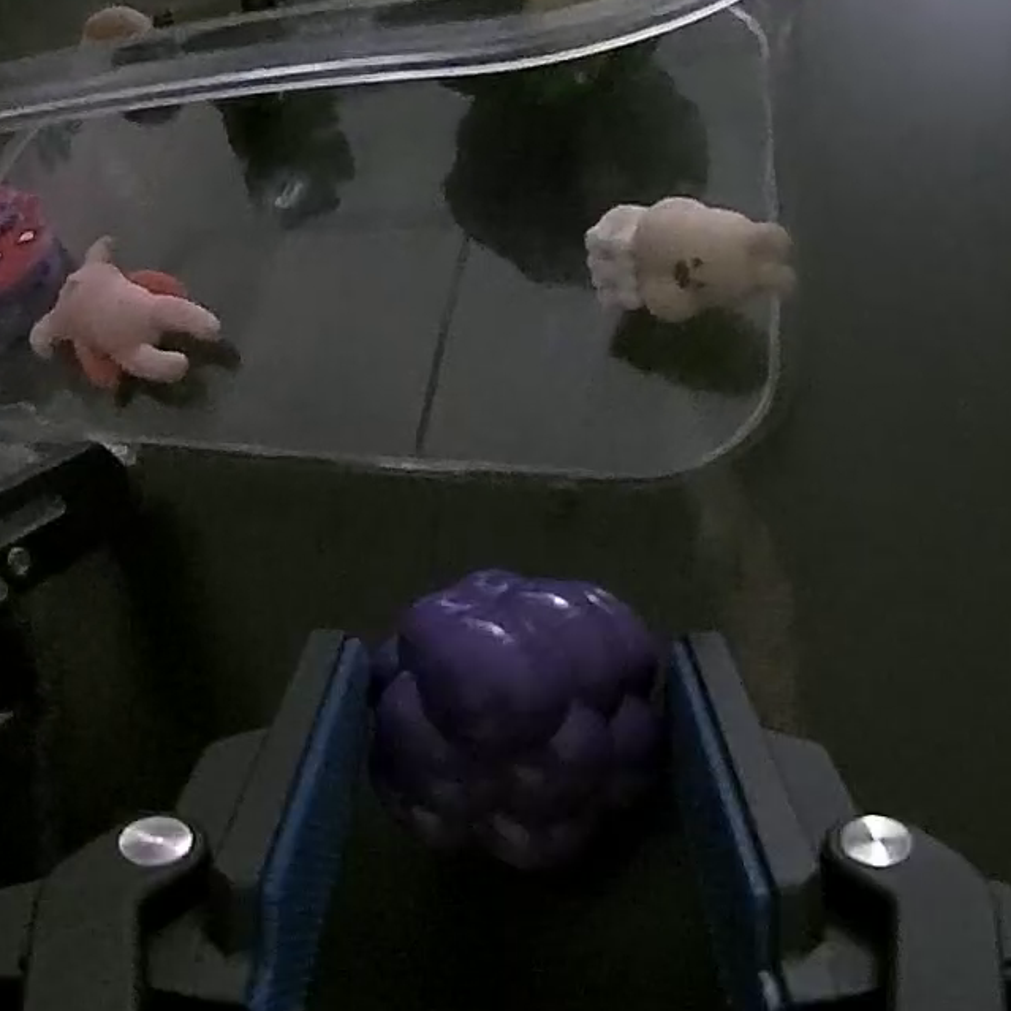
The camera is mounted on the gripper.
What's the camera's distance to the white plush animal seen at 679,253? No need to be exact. ~16 cm.
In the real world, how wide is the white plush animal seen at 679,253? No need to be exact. ~2 cm.
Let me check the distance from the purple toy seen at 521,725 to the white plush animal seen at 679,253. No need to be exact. ~8 cm.
